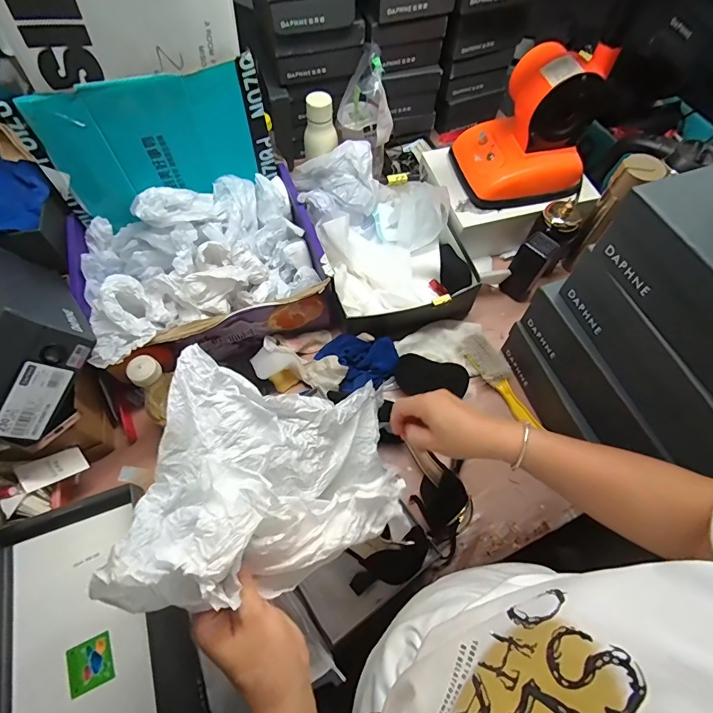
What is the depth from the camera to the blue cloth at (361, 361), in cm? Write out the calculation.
Opposite edges: (314, 358), (399, 358)
True size parallel to the image plane ≈ 15.2 cm
Size in pixels = 399 - 314 = 85 px
Focal length ≈ 410 px
Distance = focal length · true size / size in pixels = 410 · 15.2 / 85 = 73.3 cm
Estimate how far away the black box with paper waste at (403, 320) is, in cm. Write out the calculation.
Opposite edges: (338, 322), (471, 262)
True size parallel to the image plane ≈ 27.7 cm
Size in pixels = √((471 - 338)² + (322 - 262)²) = 146 px
Distance = focal length · true size / size in pixels = 410 · 27.7 / 146 = 77.8 cm
